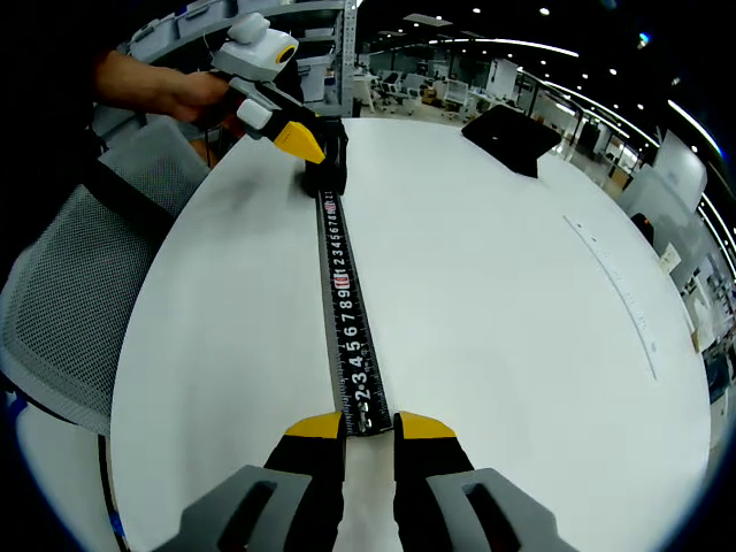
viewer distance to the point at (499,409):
13 cm
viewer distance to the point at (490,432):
12 cm
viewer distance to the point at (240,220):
23 cm
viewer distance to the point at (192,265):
19 cm
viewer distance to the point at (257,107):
13 cm
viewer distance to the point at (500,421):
13 cm
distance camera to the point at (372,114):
299 cm
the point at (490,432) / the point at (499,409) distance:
2 cm
